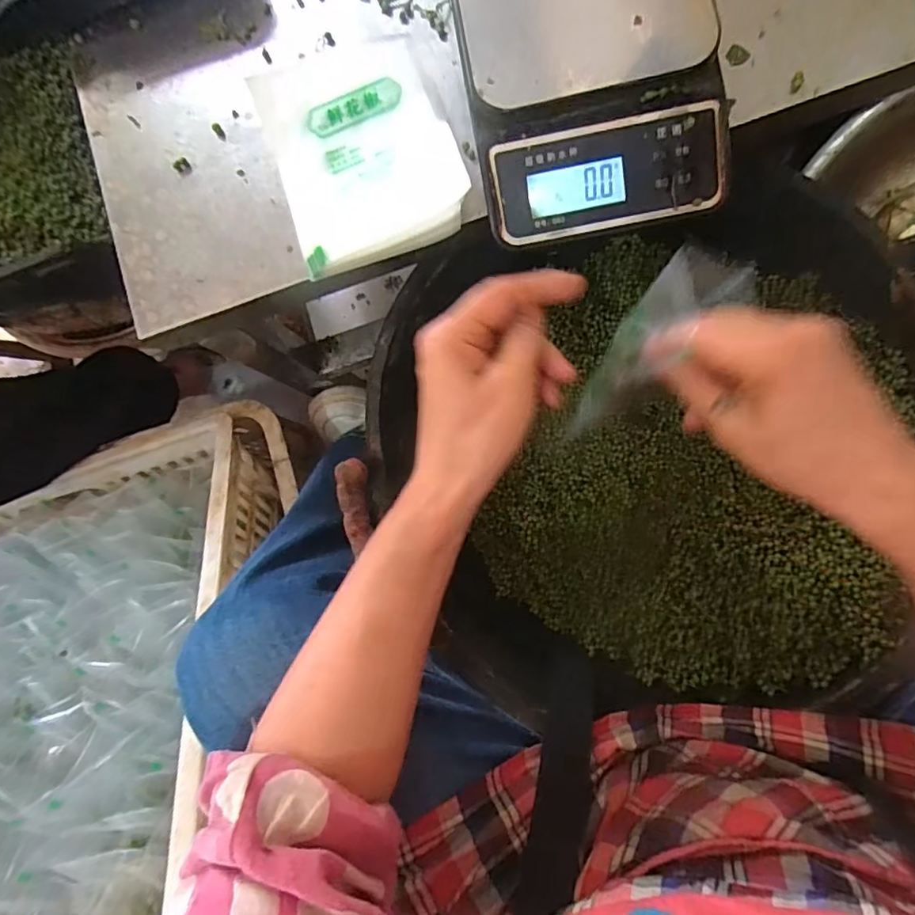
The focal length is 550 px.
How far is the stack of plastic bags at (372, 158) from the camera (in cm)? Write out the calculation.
Opposite edges: (332, 50), (398, 256)
True span ≈ 14.3 cm
Span in the image = √((398 − 332)² + (256 − 50)²) = 216 px
Distance = focal length × true span / span in the image = 550 × 14.3 / 216 = 36.4 cm
